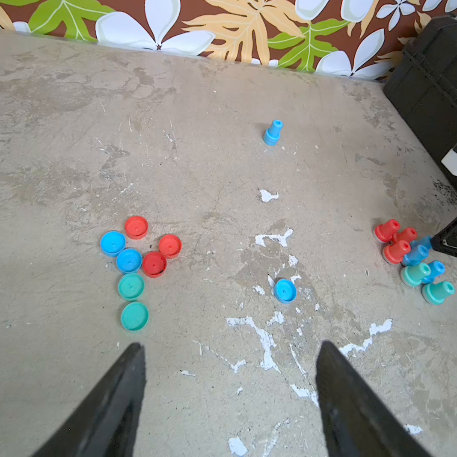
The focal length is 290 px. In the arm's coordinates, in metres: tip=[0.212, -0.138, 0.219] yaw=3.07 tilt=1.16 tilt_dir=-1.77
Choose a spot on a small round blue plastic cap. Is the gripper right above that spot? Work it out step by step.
Small round blue plastic cap: at (284, 288)
Spot straight below the gripper: (167, 409)
Error right in the picture ≈ 0.124 m
Error up in the picture ≈ 0.114 m
Picture right, in the arm's axes = (cos(yaw), sin(yaw)) = (cos(3.07), sin(3.07)) = (-0.997, 0.072)
Picture up, in the arm's axes = (-sin(yaw), cos(yaw)) = (-0.072, -0.997)
Move = error right * picture right + error up * picture up = 0.124 * (-0.997, 0.072) + 0.114 * (-0.072, -0.997) = (-0.132, -0.105) m
Goal = tip + move = (0.212, -0.138) + (-0.132, -0.105) = (0.080, -0.243) m
Length of the move = sqrt((-0.132)^2 + (-0.105)^2) = 0.169 m
Lined up (within 0.02 m)? 0.169 >= 0.02, so no
